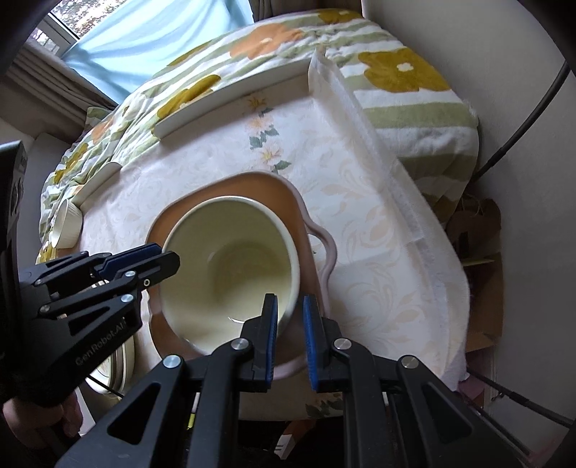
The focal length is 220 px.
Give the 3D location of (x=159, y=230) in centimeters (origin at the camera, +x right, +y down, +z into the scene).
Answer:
(-11.0, -1.3, 16.5)

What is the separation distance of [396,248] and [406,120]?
396mm

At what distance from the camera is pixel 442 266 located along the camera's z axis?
0.434 ft

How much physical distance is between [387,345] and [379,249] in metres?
0.08

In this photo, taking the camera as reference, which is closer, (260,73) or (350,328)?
(350,328)

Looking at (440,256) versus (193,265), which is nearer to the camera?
(440,256)

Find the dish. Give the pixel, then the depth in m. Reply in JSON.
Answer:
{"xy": [302, 212], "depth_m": 0.137}

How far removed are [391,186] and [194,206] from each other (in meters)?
0.16

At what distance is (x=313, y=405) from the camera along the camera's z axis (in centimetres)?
15.9

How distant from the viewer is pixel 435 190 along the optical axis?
47.6 cm

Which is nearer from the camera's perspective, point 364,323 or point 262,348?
point 262,348

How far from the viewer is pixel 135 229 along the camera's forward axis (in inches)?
10.14

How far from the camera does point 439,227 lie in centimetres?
12.5

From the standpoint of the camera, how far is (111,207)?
0.954 ft

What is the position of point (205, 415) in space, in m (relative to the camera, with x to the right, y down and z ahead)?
(-0.022, 0.045, 0.043)

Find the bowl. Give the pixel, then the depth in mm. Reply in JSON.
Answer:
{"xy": [230, 274], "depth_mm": 168}

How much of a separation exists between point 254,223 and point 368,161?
11.9cm

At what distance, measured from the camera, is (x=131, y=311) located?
0.08 metres

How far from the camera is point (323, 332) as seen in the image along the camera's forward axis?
0.273 feet
